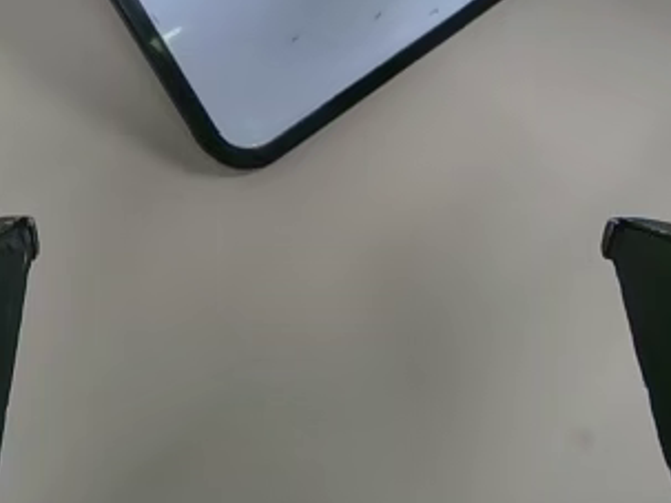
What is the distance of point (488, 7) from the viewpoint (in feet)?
0.71

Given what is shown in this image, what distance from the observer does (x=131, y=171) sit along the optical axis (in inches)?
7.18

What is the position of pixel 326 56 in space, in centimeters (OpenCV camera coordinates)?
(-0.2, -4.4, 19.4)

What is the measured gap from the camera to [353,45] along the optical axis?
0.648ft

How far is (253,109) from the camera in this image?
0.19 meters

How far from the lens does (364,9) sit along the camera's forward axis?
0.650ft

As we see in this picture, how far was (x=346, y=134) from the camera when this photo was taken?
201mm

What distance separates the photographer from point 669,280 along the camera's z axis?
0.10 meters

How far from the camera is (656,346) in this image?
9.8 cm

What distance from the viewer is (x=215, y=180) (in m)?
0.19
